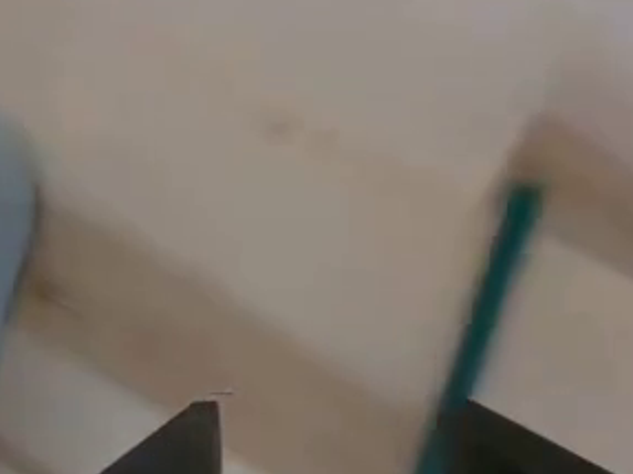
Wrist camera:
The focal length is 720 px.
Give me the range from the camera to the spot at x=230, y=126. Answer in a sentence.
It's 178 millimetres away.

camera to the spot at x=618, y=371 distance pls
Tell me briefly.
Close to 165 millimetres.

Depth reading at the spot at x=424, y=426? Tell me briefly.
About 177 millimetres from the camera.

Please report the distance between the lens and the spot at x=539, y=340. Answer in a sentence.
It's roughly 168 millimetres from the lens.

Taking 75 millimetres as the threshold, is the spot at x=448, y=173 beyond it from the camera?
yes

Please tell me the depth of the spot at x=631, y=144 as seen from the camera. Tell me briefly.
Estimated at 159 millimetres.

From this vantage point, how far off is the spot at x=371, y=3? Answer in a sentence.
It's roughly 168 millimetres from the lens.

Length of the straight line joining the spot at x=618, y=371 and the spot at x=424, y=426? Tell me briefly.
roughly 46 millimetres

